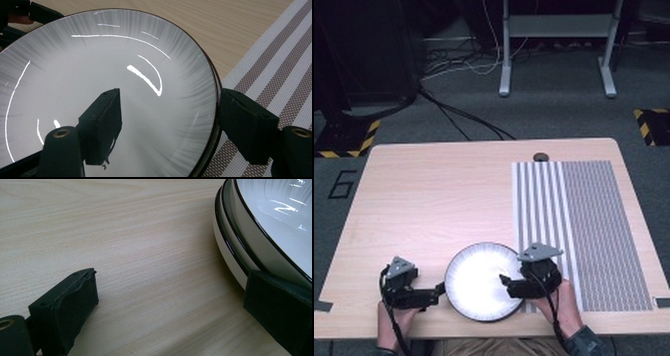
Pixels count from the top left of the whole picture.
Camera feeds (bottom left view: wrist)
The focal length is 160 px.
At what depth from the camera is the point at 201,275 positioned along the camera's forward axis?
0.418ft

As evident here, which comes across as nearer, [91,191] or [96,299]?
[96,299]

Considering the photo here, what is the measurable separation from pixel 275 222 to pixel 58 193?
0.215 m

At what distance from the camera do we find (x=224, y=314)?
114 millimetres

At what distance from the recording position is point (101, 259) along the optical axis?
11.4 cm

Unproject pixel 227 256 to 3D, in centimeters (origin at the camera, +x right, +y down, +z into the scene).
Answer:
(4.9, -0.8, 10.9)

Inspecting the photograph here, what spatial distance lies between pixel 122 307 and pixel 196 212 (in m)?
0.125

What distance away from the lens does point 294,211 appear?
176 millimetres

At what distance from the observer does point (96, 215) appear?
5.30 inches

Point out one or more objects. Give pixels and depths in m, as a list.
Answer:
- plates [235, 248]: 0.102 m

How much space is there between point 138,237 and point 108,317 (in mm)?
68

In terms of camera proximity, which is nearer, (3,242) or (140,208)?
(3,242)

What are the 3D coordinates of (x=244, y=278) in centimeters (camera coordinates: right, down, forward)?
(5.4, 0.6, 9.6)

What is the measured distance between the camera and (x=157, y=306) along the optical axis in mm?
106

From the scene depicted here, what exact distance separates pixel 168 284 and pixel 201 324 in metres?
0.035

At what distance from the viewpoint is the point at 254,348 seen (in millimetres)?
106

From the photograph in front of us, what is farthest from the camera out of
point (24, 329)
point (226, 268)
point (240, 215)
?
point (226, 268)

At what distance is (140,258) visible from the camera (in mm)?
122
